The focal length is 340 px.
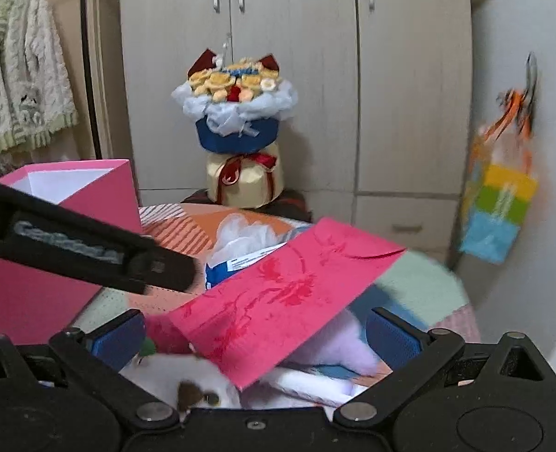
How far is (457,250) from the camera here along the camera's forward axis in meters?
1.081

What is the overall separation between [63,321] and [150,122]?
0.855 metres

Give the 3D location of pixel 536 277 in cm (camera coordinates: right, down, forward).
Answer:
(50.0, 9.4, 52.0)

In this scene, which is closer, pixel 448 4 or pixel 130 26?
pixel 448 4

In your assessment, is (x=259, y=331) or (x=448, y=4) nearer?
(x=259, y=331)

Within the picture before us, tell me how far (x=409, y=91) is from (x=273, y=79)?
0.425 m

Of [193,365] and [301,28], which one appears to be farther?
[301,28]

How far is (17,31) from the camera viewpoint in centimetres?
75.7

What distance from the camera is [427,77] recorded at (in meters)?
0.859

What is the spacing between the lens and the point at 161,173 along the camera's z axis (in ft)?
3.477

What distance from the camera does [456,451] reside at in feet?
0.137

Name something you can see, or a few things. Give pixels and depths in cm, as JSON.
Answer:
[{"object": "lilac plush", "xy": [334, 346], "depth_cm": 24.3}, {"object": "knit cardigan", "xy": [1, 68], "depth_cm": 74.8}, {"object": "envelope", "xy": [278, 291], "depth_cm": 23.8}, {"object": "white plush toy", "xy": [181, 384], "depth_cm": 15.9}]

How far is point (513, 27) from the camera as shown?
0.582 m

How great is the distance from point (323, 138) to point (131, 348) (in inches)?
36.66

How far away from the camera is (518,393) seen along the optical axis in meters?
0.052

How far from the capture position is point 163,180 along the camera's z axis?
3.515ft

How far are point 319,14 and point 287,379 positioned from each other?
92.3 centimetres

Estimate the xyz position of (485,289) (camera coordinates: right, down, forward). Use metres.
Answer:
(0.544, 0.159, 0.770)
